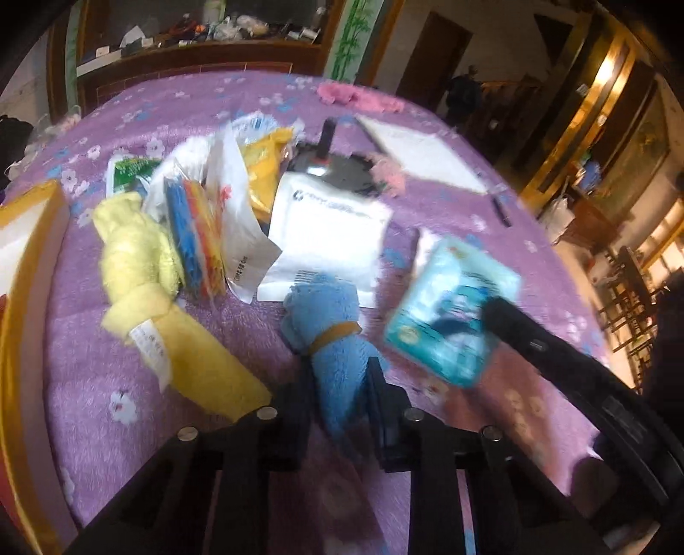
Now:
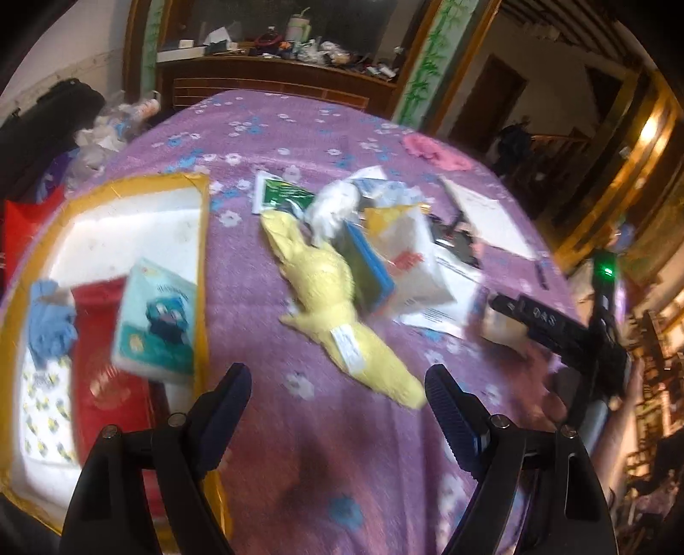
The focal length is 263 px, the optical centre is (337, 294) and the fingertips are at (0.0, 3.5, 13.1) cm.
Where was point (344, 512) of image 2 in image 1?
out of view
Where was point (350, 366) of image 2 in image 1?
[161, 375]
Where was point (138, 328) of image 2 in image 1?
out of view
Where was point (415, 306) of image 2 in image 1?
[249, 271]
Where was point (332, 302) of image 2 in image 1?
[125, 290]
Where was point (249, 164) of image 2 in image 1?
[111, 152]
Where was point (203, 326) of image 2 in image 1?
[8, 347]
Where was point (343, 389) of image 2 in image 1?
[170, 407]
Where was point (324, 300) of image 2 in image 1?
[117, 289]
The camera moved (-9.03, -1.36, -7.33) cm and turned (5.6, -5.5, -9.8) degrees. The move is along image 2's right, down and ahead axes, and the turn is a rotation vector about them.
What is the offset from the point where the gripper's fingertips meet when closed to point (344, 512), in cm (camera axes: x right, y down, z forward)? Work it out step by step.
Same point in image 1: out of view, so can't triangulate
Depth by eye ≈ 12.3 cm
Right of the camera ≈ 0.5 cm
Down from the camera ≈ 13.8 cm
Offset = (right, down, depth) - fingertips = (0.5, 13.8, 12.3) - (0.0, 3.5, 13.1) = (0.5, 10.3, -0.8) cm
Would closing now pinch that exact spot? no
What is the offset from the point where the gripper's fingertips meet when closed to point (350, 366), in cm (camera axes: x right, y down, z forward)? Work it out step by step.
Same point in image 1: (161, 375)
Lens distortion: too large to triangulate
Depth by eye ≈ 18.0 cm
Right of the camera ≈ 0.9 cm
Down from the camera ≈ 5.1 cm
Offset = (right, down, depth) - fingertips = (0.9, 5.1, 18.0) - (0.0, 3.5, 13.1) = (0.9, 1.6, 4.9) cm
Would closing now pinch that exact spot? no
